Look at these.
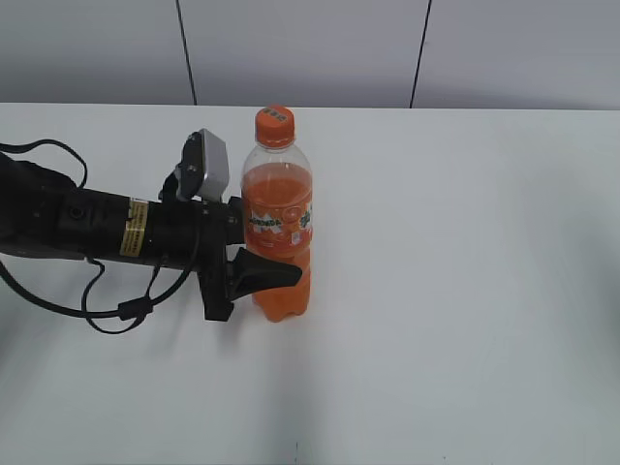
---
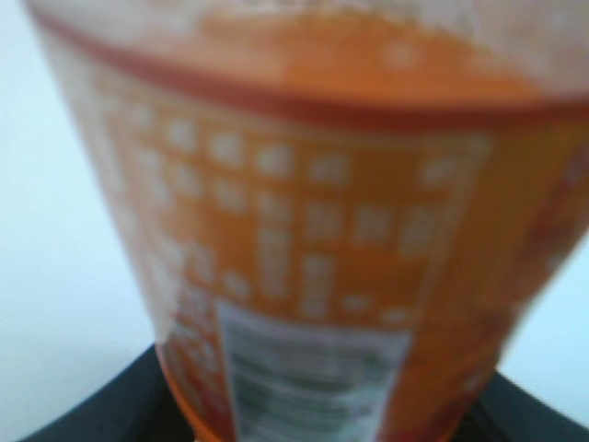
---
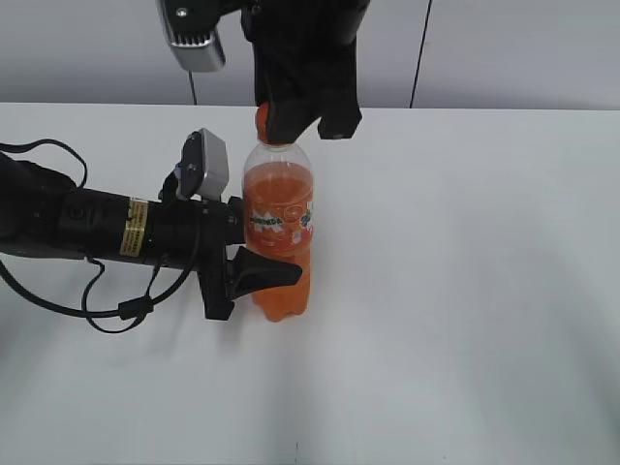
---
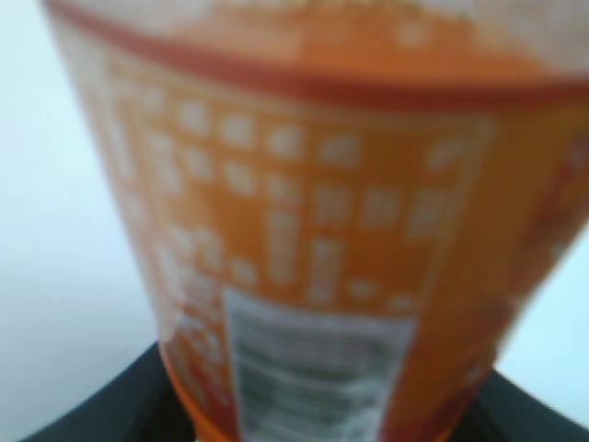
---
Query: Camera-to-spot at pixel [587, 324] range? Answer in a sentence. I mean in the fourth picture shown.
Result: The spot at pixel [587, 324] lies at roughly 7.6 in from the camera.
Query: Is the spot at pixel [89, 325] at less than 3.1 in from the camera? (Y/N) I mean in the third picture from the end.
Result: N
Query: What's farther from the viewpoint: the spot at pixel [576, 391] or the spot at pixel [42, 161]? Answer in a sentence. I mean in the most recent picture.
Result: As for the spot at pixel [576, 391] and the spot at pixel [42, 161], the farther away is the spot at pixel [42, 161].
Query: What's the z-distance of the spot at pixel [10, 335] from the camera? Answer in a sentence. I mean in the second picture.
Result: The distance between the lens and the spot at pixel [10, 335] is 7.2 in.
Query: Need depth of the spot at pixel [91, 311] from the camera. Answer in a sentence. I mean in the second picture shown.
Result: The spot at pixel [91, 311] appears at a camera distance of 7.7 in.
